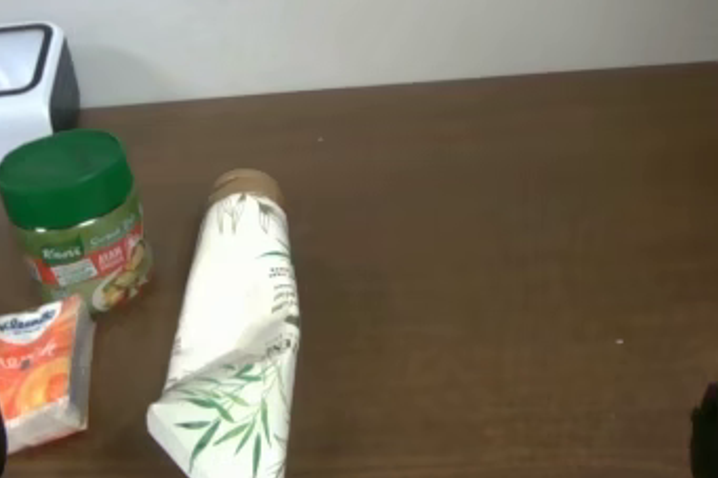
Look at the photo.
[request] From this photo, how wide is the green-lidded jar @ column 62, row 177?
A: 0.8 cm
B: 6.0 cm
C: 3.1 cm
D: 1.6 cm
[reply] B: 6.0 cm
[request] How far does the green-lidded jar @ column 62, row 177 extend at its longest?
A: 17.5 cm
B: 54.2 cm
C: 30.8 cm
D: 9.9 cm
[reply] D: 9.9 cm
